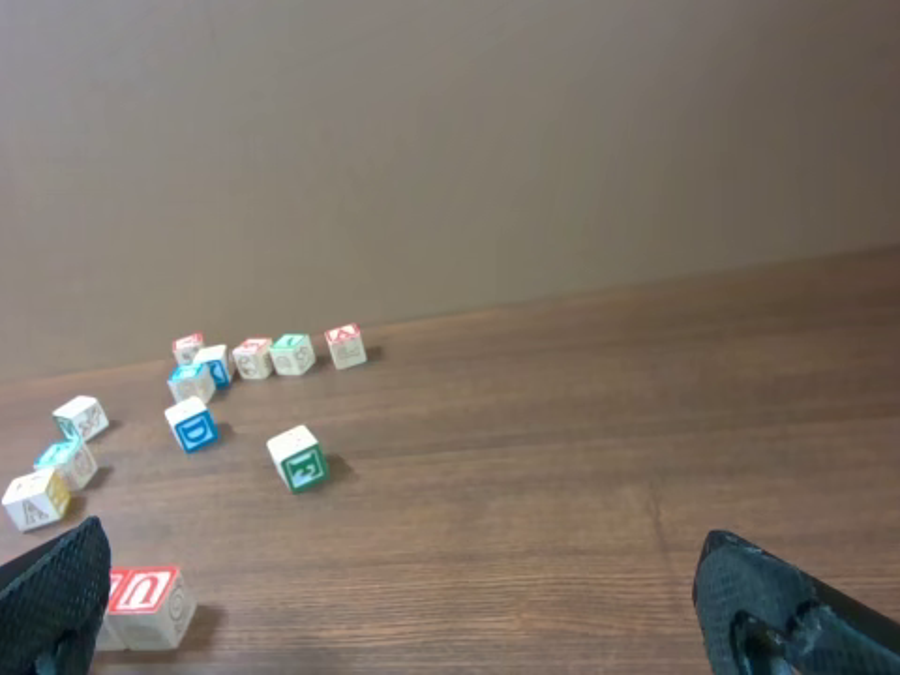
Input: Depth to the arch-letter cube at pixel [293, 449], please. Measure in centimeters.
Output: 41.6 centimeters
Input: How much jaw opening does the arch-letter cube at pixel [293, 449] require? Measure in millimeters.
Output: 30 millimeters
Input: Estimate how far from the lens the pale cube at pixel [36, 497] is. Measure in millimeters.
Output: 437 millimeters
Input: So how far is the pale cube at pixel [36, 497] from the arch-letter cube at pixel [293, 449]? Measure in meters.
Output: 0.195 meters
